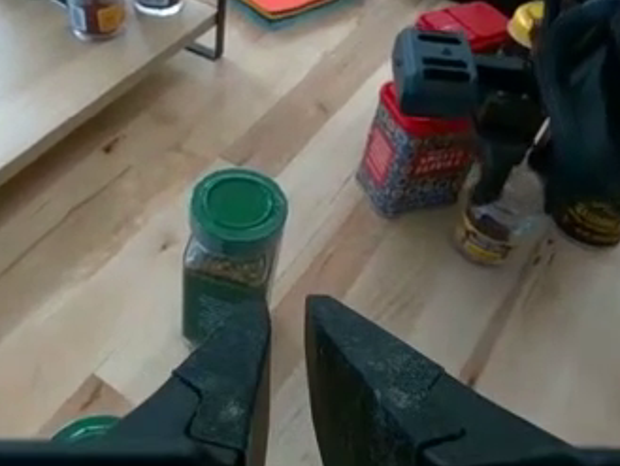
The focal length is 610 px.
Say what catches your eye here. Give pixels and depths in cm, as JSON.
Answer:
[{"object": "red paprika tin", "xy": [424, 157], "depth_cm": 39.4}, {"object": "green-lidded jar", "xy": [236, 255], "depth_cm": 27.7}]

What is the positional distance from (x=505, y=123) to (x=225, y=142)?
0.690 ft

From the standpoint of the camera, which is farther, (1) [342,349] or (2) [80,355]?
(2) [80,355]

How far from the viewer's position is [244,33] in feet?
1.811

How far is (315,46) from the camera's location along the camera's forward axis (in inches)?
21.79

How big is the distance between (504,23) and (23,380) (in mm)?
395

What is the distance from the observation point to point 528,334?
386 mm

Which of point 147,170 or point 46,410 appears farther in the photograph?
point 147,170

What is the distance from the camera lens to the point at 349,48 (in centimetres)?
55.8

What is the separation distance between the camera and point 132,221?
1.291ft

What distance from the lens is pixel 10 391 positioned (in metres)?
0.308

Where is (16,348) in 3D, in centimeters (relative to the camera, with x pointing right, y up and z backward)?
(-16.5, -6.5, -32.4)

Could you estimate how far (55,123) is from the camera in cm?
37.7

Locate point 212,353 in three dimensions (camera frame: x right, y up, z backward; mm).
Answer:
(-13, -16, -81)

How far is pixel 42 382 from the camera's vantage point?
0.315 meters

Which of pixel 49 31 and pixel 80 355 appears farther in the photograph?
pixel 49 31

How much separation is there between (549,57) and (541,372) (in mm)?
181

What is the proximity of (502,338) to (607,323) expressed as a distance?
0.071 m
